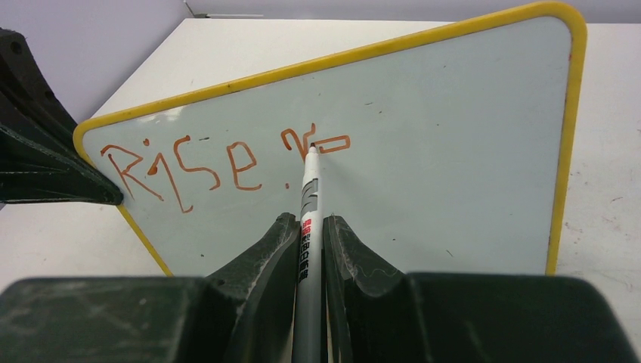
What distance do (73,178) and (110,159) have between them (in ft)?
0.10

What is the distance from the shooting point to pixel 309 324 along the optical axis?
3.71 inches

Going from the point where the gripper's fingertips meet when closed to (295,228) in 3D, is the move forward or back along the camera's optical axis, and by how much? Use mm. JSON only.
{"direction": "back", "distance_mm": 26}

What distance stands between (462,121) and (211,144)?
0.15 meters

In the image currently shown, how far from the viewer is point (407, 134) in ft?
0.61

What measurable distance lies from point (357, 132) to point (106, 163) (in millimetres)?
173

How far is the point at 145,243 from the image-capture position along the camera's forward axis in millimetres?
264

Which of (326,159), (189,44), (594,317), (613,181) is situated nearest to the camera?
(594,317)

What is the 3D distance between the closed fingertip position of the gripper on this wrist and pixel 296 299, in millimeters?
50

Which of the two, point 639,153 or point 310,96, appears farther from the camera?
point 639,153

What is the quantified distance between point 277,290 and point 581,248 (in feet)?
1.01

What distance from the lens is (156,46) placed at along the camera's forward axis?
755 mm

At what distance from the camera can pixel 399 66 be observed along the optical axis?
16.8cm

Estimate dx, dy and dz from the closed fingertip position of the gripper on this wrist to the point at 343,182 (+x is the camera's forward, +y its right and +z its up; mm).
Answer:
(60, 19, 17)

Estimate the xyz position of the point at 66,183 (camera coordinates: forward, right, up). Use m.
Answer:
(0.225, -0.174, -0.002)

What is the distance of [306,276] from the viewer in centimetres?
10.8

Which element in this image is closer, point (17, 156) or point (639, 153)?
point (17, 156)

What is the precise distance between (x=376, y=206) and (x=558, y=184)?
0.346 ft

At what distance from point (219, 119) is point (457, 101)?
13.6 cm

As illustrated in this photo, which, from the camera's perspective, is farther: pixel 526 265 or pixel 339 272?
pixel 526 265

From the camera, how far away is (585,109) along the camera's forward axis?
1.121 feet

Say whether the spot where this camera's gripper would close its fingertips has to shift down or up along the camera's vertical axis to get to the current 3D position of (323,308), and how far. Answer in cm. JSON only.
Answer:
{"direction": "down", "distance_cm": 2.1}

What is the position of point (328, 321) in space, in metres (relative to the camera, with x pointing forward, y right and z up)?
(0.097, 0.003, -0.042)

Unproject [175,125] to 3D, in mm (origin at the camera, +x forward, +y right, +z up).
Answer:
(204, -89, 35)

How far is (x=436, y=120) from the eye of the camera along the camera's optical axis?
0.18m

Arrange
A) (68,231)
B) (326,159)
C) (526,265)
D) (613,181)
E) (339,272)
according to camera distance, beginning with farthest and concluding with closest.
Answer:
(68,231), (613,181), (526,265), (326,159), (339,272)

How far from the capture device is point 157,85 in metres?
0.64
